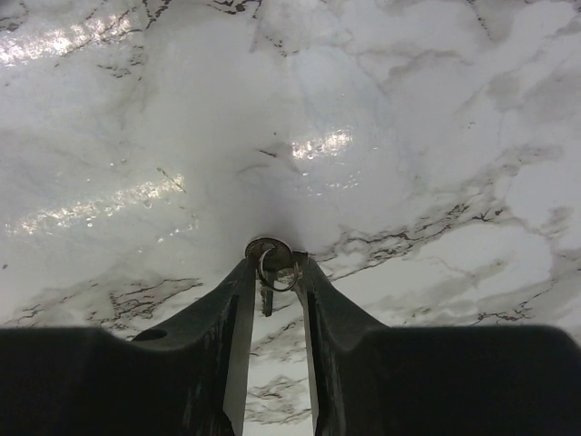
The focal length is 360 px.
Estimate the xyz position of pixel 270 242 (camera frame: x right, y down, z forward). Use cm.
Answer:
(-1.0, 1.0, 15.1)

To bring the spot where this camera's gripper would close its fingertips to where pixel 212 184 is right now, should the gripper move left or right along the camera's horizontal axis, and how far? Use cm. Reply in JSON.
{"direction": "left", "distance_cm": 2.4}

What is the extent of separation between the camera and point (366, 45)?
0.12 metres

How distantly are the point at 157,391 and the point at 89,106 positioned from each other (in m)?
0.10

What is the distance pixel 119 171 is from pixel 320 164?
74mm

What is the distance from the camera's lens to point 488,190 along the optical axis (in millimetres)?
157

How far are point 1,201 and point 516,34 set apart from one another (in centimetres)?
19.4

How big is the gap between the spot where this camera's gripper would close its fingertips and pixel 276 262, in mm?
7

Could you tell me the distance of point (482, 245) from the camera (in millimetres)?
172

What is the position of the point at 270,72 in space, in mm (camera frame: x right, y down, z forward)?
(-7, -50, 120)

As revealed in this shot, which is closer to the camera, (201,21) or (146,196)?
(201,21)

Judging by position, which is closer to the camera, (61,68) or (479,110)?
(61,68)

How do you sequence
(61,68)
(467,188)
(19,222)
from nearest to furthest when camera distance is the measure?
(61,68) < (19,222) < (467,188)

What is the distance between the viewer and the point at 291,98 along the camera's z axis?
0.411 ft

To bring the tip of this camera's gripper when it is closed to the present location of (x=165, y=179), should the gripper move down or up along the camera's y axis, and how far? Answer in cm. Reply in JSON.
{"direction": "up", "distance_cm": 3.5}

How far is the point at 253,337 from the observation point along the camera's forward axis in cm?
17.6

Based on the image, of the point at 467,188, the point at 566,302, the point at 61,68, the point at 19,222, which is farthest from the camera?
the point at 566,302

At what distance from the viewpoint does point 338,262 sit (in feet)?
0.53

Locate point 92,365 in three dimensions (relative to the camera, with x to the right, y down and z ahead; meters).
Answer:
(-0.020, 0.014, 0.034)

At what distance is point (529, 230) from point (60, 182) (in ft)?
0.67

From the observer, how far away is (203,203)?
5.45 inches

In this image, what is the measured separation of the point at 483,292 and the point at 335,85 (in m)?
0.14

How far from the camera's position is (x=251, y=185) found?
13.8 cm

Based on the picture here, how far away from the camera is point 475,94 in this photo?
0.14m

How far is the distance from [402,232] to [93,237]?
129 mm

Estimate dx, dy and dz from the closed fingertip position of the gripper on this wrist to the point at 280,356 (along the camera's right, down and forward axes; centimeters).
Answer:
(0.0, 5.2, 3.7)

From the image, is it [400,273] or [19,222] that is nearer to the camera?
[19,222]
